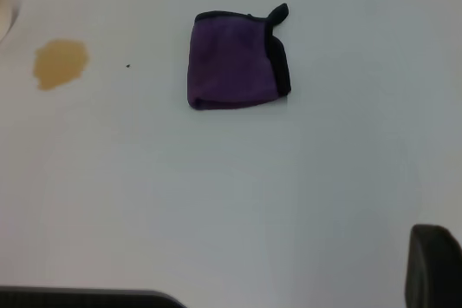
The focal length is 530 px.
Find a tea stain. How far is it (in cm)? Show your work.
Pixel: (60, 63)
Opposite edges: (33, 72), (86, 50)
Apparent span = √((86 − 33)² + (72 − 50)²) = 57 px
True span ≈ 6.2 cm
Distance = focal length × true span ÷ apparent span = 530 × 6.2 ÷ 57 = 57.6 cm
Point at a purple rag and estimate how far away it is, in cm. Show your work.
Pixel: (232, 61)
Opposite edges: (189, 58), (285, 55)
Apparent span = √((285 − 189)² + (58 − 55)²) = 96 px
True span ≈ 10.7 cm
Distance = focal length × true span ÷ apparent span = 530 × 10.7 ÷ 96 = 59.1 cm
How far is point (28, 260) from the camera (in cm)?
47.5
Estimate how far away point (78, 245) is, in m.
0.483
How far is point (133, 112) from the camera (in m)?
0.561
